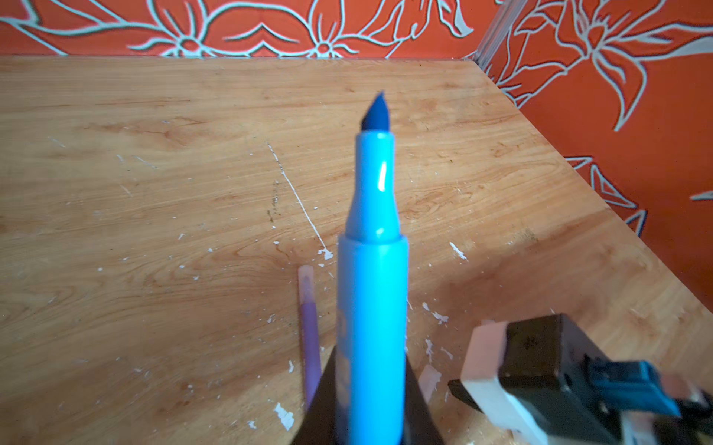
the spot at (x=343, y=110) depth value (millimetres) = 422
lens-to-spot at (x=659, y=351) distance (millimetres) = 331
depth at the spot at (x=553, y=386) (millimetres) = 87
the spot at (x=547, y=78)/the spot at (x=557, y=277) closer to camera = spot at (x=557, y=277)
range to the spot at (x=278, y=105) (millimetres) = 389
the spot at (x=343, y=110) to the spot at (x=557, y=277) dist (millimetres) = 400
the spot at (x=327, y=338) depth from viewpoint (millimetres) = 243
